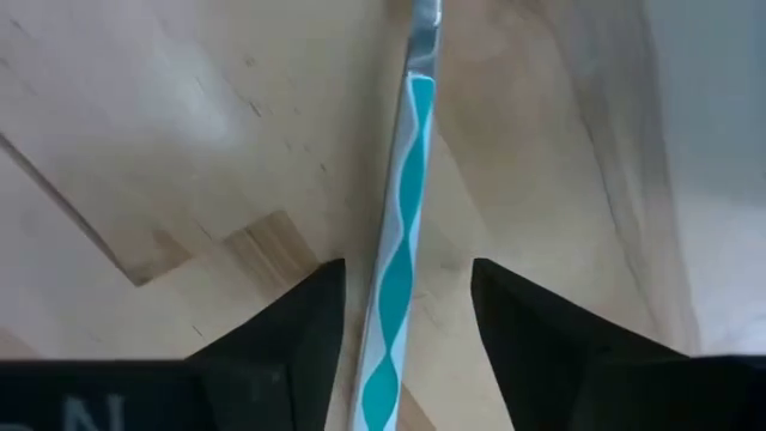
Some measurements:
To get my fingers lined up with the blue-and-white handle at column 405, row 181, which way and how far do I move sideways? Give it in metres.
=> 0.005m to the left
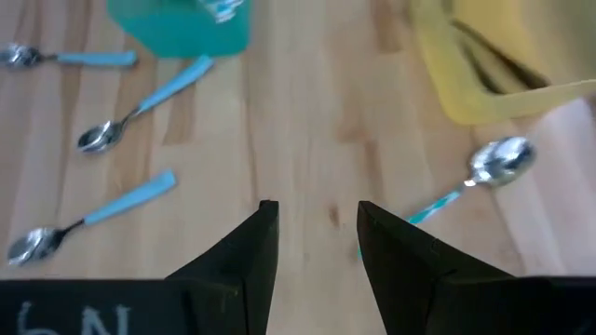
To get my fingers lined up with the yellow bin at column 494, row 70, which way and how far do I move sideways? Give it in metres.
=> 0.188m to the right
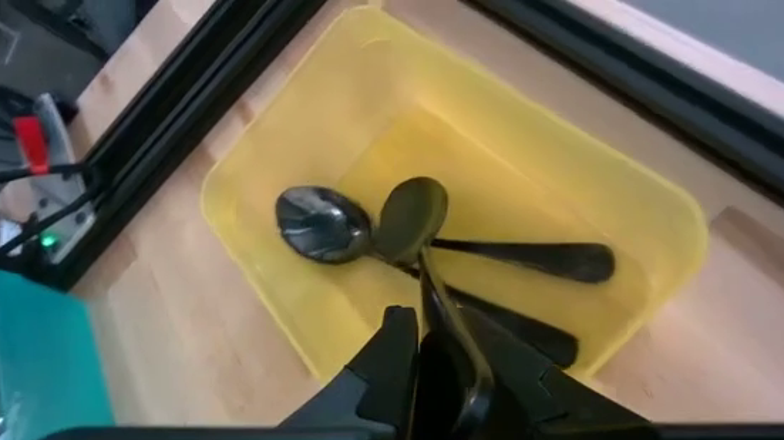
To get my fingers lined up with the yellow bin at column 628, row 214, which way and how far do I move sideways? Give it in metres.
=> 0.083m to the right
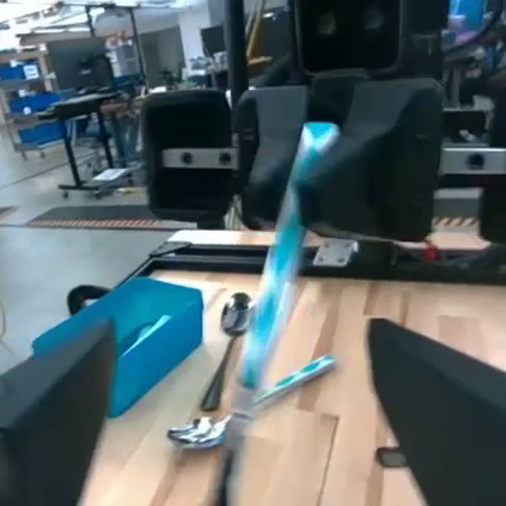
To get my fingers lined up with the light blue handle at column 286, row 267, which way and how far do I move sideways? Give it in metres.
=> 0.013m to the right
